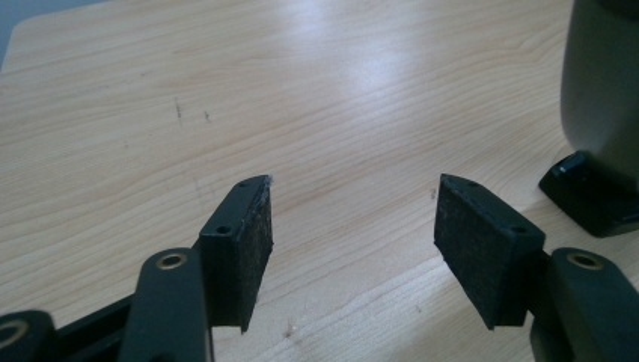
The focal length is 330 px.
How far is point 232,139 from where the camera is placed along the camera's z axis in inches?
9.71

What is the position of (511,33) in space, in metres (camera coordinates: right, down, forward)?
(0.191, -0.146, 0.323)

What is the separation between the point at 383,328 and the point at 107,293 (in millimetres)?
147

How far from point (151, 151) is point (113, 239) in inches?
2.89

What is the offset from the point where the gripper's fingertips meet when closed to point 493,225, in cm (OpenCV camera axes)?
(3.0, 0.3, -3.9)

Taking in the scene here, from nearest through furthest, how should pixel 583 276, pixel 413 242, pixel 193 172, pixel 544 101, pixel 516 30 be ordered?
pixel 583 276, pixel 413 242, pixel 193 172, pixel 544 101, pixel 516 30

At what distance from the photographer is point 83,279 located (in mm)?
181

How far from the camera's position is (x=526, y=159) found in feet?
0.72

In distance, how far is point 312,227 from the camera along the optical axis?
0.20 metres

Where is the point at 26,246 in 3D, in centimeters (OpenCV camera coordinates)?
(-17.8, 4.0, 19.6)

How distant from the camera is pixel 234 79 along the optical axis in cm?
29.7

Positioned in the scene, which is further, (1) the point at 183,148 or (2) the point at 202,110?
(2) the point at 202,110

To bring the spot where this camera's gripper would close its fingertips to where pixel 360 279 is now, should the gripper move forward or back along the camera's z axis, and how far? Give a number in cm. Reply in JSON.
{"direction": "forward", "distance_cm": 6.0}

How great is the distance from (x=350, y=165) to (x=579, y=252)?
0.16m

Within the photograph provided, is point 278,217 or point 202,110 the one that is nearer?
point 278,217

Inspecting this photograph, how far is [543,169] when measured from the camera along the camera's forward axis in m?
0.21

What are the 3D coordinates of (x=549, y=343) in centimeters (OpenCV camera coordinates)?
(4.4, 3.1, 6.3)

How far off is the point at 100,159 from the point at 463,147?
0.26 meters

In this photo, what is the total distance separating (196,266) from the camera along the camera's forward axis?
0.217 ft

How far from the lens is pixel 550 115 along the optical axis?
0.810 ft

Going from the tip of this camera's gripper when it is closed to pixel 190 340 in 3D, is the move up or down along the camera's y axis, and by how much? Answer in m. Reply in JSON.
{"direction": "down", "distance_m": 0.017}

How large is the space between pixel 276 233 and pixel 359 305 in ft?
0.21

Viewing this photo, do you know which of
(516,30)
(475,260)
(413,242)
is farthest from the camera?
(516,30)

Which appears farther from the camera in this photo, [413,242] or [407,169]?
[407,169]

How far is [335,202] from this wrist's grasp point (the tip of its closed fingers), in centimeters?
9.3

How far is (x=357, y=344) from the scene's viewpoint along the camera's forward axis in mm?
154

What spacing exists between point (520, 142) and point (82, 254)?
0.29 meters
